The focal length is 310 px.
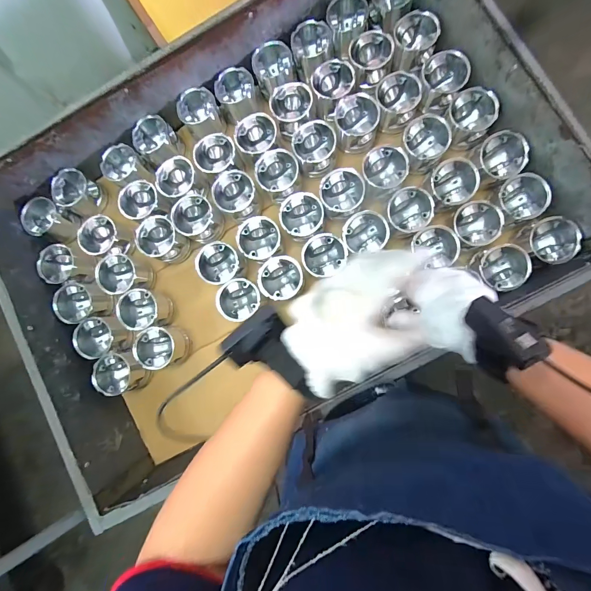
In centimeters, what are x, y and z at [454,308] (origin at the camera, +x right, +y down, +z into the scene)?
(17.9, 1.5, 35.5)

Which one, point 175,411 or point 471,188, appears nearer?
point 471,188

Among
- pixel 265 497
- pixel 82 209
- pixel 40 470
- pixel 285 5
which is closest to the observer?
pixel 265 497

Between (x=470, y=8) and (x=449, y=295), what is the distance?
0.596 meters

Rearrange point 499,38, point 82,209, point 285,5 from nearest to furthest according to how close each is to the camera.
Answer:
point 499,38, point 285,5, point 82,209

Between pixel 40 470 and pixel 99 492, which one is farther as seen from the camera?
pixel 40 470

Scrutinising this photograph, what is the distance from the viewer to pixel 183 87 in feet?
2.308

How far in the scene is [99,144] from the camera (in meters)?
0.783

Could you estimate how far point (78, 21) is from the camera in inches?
43.01

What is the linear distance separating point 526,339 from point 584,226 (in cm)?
50.7

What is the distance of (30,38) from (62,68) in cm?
11.7

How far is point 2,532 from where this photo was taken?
1.104 m

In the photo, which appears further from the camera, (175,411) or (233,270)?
(175,411)

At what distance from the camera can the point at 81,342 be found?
2.348ft

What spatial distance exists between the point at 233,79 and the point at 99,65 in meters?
0.876

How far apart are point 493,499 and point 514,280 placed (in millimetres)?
593

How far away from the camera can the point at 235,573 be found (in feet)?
0.540

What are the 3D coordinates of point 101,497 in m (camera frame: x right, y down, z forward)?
(-0.380, 0.394, 0.616)

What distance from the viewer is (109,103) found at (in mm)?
673

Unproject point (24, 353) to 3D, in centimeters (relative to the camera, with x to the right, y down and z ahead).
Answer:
(-53.3, 11.5, 61.9)

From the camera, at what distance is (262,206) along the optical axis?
0.743m

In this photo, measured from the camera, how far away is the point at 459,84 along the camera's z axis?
655mm

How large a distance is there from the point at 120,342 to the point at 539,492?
79.4 cm
